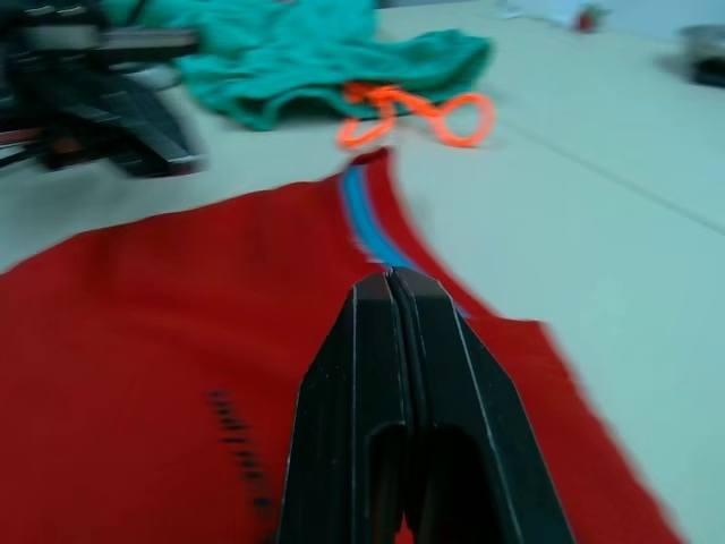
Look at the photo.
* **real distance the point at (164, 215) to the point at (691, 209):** 11.0 inches
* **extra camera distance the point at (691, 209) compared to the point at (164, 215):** 2.0 inches
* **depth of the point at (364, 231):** 7.8 inches
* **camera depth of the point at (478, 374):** 2.5 inches
